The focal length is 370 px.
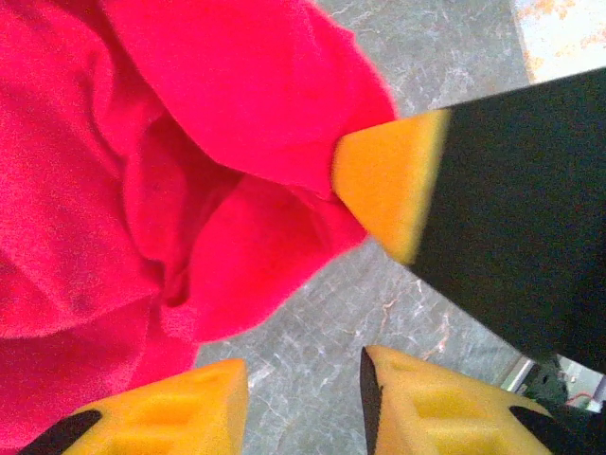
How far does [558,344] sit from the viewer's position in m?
0.07

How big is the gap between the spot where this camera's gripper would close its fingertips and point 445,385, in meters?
0.04

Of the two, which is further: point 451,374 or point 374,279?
point 374,279

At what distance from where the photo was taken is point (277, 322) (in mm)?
238

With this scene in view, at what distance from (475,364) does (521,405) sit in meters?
0.34

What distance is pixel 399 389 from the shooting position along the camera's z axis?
0.07 m

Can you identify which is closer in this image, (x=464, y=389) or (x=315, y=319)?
(x=464, y=389)

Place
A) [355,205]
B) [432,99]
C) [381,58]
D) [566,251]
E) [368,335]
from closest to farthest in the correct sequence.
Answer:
[566,251] → [355,205] → [368,335] → [381,58] → [432,99]

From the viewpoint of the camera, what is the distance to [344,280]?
27.4 centimetres

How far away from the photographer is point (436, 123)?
7.5 centimetres

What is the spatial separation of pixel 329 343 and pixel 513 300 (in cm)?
20.0

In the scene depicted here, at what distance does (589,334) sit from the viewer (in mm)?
73

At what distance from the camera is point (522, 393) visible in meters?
0.41

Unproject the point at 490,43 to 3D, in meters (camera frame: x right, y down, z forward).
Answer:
(0.228, -0.220, 0.439)

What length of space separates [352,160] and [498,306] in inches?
1.96

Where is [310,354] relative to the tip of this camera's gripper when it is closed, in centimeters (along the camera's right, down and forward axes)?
(0.7, 5.0, 15.6)

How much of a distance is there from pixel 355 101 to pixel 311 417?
0.699ft

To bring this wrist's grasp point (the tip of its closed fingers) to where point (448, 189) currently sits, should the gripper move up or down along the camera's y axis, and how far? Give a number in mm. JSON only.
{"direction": "up", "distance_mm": 43}

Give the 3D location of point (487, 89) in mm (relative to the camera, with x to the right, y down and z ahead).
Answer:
(217, -160, 425)

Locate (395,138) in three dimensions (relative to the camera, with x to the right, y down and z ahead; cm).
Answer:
(2.2, -2.0, 8.3)

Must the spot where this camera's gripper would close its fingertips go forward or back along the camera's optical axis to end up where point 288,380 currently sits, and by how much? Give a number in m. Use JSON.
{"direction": "forward", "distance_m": 0.145}

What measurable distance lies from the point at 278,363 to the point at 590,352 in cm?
18.7

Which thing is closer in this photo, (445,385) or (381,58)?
(445,385)

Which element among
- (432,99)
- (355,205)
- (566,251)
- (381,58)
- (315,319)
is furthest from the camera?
(432,99)

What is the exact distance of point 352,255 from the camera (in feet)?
0.92

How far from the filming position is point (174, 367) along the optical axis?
0.18m

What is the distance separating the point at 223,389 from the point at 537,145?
2.90 inches
